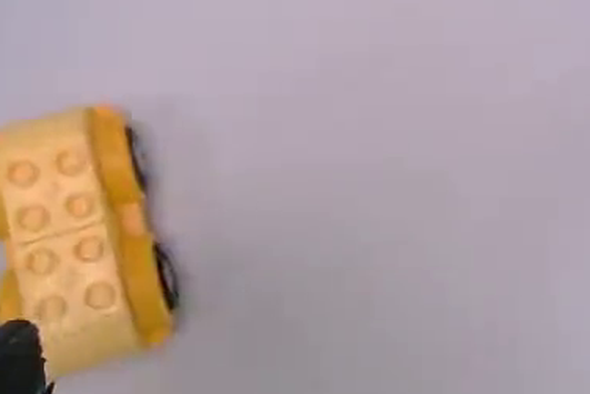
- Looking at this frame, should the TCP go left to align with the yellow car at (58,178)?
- Yes
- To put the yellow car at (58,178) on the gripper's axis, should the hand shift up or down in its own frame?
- Down
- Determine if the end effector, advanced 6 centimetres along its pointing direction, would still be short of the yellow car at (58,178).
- Yes
